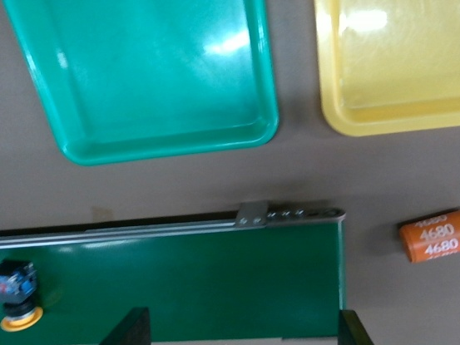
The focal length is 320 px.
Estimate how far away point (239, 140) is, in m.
0.348
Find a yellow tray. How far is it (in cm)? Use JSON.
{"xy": [408, 64], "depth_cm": 32.7}
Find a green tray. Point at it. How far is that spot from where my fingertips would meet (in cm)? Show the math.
Where the fingertips would meet: pixel (247, 318), depth ≈ 16.4 cm
Green tray: pixel (141, 79), depth ≈ 35.2 cm
Forward = object depth − fingertip depth = 35.2 − 16.4 = 18.8 cm
Right of the fingertips ≈ -12.9 cm
Down from the fingertips ≈ -19.4 cm
Distance = √(forward² + right² + down²) = √(18.8² + (-12.9)² + (-19.4)²) = 29.9 cm
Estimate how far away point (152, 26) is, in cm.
33.1
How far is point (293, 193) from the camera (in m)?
0.391
